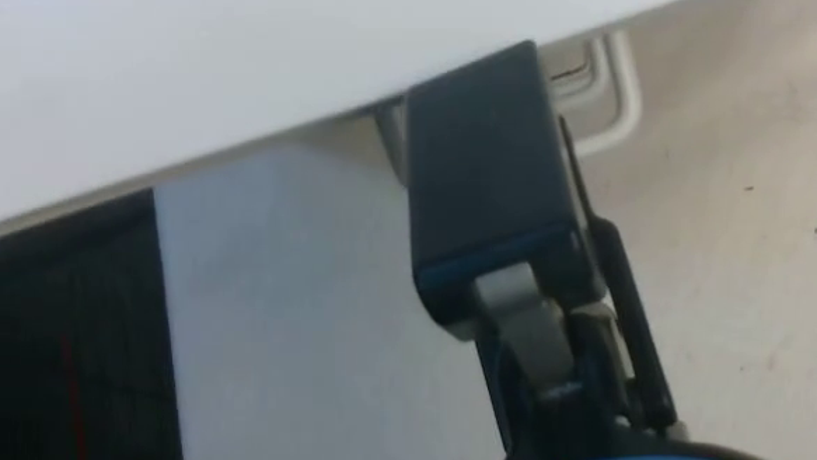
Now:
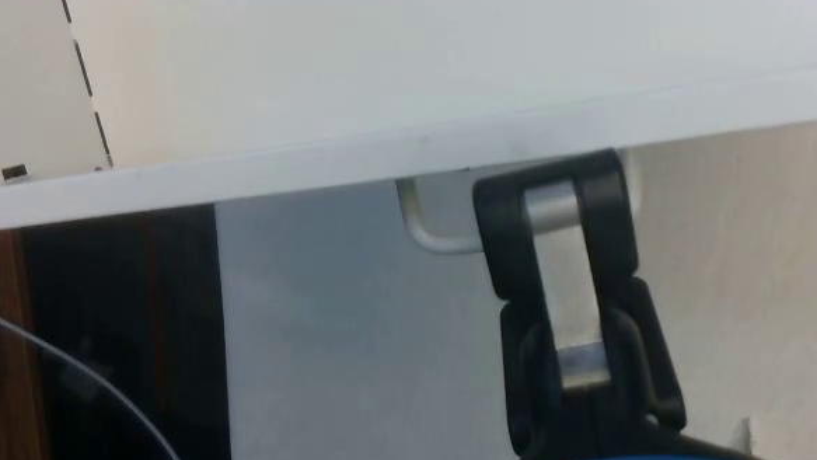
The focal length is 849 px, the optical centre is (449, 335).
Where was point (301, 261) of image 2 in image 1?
out of view
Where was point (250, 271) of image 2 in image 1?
out of view
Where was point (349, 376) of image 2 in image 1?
out of view
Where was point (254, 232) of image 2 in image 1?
out of view
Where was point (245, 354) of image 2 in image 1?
out of view
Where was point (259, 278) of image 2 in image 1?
out of view
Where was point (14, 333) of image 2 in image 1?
out of view
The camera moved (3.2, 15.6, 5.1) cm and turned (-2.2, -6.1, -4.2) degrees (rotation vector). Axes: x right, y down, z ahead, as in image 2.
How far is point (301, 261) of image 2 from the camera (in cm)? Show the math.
In image 1: out of view, so can't triangulate
Depth by eye ≈ 60.3 cm
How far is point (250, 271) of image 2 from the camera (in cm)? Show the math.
In image 1: out of view, so can't triangulate
Depth by eye ≈ 61.7 cm
